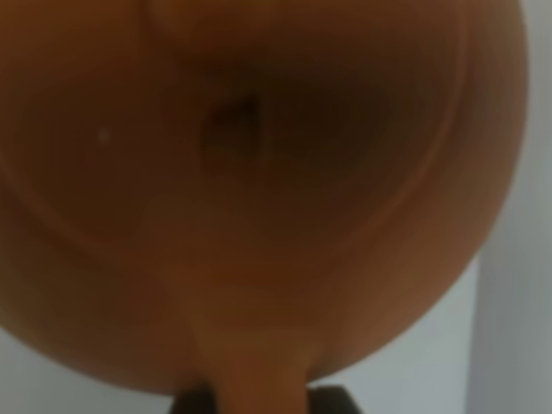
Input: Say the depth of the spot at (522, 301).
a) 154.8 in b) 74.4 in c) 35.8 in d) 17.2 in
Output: d)
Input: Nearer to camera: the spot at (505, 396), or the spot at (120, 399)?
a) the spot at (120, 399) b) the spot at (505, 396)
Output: a)
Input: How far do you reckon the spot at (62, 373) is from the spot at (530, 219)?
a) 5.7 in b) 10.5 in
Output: b)
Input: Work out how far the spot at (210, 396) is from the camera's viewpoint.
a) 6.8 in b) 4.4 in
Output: b)
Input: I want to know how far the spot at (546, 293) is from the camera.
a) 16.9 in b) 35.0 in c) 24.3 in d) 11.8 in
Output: a)
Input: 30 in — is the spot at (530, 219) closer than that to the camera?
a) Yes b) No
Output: a)
